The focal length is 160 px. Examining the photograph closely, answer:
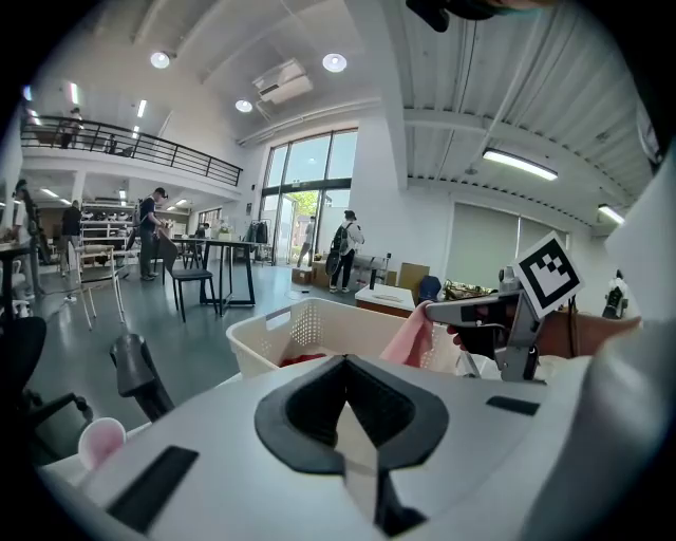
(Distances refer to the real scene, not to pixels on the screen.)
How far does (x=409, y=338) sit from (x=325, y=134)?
5620mm

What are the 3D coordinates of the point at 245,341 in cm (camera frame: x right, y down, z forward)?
(-16.2, 11.6, 23.8)

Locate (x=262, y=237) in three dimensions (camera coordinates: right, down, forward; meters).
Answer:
(-2.331, -1.108, 4.455)

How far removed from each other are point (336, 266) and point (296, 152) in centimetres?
427.0

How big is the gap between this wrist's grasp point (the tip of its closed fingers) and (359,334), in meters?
0.279

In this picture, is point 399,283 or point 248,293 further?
point 399,283

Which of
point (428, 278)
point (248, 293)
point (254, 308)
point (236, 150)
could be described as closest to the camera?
point (254, 308)

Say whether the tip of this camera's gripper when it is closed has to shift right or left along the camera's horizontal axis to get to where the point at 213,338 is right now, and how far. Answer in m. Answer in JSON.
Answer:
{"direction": "left", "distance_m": 0.991}

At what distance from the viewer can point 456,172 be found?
231.5 centimetres

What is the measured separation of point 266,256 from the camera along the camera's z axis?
5024mm

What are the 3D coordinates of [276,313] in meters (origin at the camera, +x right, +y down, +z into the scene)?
(-0.131, 0.081, 0.311)

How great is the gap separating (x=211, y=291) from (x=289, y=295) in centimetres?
116.3

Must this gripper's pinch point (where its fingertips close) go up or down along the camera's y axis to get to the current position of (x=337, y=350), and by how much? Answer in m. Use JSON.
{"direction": "down", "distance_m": 0.148}

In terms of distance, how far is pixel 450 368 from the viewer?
0.742 ft

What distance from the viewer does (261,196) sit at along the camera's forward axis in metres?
4.807

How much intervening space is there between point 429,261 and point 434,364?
10.982 ft

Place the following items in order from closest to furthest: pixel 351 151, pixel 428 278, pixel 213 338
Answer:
pixel 213 338 → pixel 428 278 → pixel 351 151

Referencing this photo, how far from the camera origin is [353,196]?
11.538 ft

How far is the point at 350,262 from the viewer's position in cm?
295.4

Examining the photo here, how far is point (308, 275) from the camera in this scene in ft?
10.947

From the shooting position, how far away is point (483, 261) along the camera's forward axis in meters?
2.773

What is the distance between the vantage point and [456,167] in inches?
85.17

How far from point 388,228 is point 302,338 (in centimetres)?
337.7

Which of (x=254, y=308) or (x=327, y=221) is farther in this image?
(x=327, y=221)

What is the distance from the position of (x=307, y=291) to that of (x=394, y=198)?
268.1 centimetres

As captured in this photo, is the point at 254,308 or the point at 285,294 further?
the point at 285,294

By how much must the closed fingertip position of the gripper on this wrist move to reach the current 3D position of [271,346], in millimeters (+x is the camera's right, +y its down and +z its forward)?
(-148, 95, 188)
